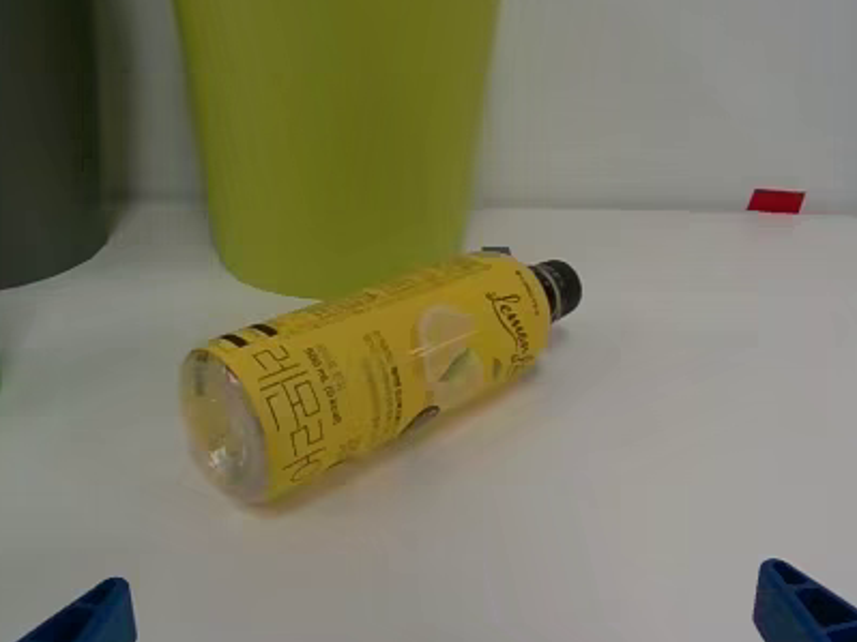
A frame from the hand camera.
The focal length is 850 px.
(1) To get to the gray bin at pixel 13,7 in this view, which way must the black cap at pixel 561,288 slide, left or right?
Solution: Left.
(2) To bring the gray bin at pixel 13,7 to the light green bin at pixel 336,50, should the robot move it toward the left or the right side of the image?
Solution: Right.
(3) Direction in the image for moving the light green bin at pixel 336,50 to the black cap at pixel 561,288? Answer up or down.
Solution: Down.
(4) Is the width of the yellow bottle shorter than 9cm?
Solution: Yes.
(5) In this wrist photo, which way must the yellow bottle be shifted sideways to sit at the horizontal centre?
Solution: Right.
